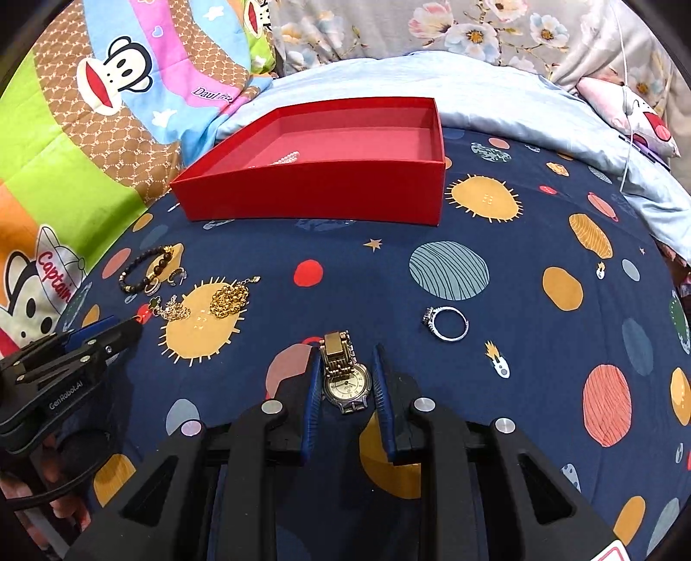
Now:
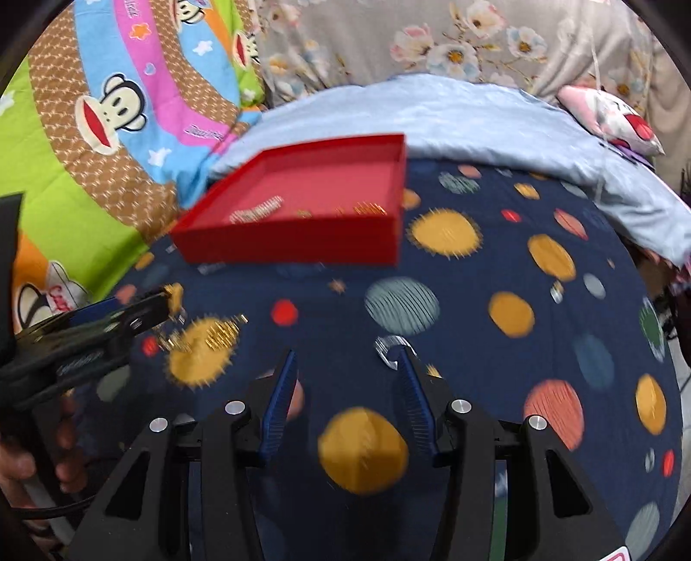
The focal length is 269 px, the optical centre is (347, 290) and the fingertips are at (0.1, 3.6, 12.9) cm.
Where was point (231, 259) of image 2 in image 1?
[243, 214]
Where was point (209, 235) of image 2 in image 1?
[218, 186]
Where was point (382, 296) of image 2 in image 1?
[426, 257]
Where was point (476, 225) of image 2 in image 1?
[514, 193]
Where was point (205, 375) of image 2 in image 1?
[207, 346]
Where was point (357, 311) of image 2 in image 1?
[397, 273]
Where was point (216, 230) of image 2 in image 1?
[227, 178]
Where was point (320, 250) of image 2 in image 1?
[350, 203]
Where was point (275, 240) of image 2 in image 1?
[298, 189]
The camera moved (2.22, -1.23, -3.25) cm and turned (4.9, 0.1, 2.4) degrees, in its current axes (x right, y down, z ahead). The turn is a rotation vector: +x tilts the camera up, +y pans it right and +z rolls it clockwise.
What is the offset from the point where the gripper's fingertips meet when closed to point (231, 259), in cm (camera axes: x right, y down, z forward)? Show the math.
Same point in image 1: (243, 214)
Lens distortion: too large to triangulate
Depth by eye ≈ 25.0 cm
Right of the camera ≈ -11.6 cm
Down from the camera ≈ -3.1 cm
From the fingertips = (right, down, depth) - fingertips = (-11.6, -3.1, 25.0) - (0.1, 3.6, 12.9) = (-11.7, -6.7, 12.1) cm
Between the fingers? no
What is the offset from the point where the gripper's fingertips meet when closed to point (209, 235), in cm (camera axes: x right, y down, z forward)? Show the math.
Same point in image 1: (218, 186)
Lens distortion: too large to triangulate
Depth by eye ≈ 23.0 cm
Right of the camera ≈ -13.2 cm
Down from the camera ≈ -5.3 cm
From the fingertips = (right, down, depth) - fingertips = (-13.2, -5.3, 23.0) - (0.1, 3.6, 12.9) = (-13.3, -8.9, 10.1) cm
Between the fingers? no
